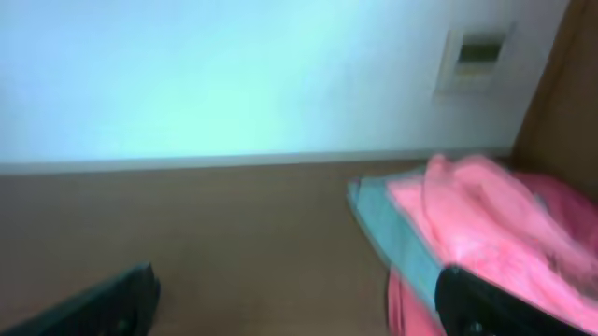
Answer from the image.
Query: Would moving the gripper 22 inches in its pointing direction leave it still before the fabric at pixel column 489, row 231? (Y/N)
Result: N.
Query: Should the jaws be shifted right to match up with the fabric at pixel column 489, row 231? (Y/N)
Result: Y.
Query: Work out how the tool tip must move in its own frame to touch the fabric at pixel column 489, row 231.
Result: Right by 10.1 inches / down by 6.9 inches / forward by 10.3 inches.
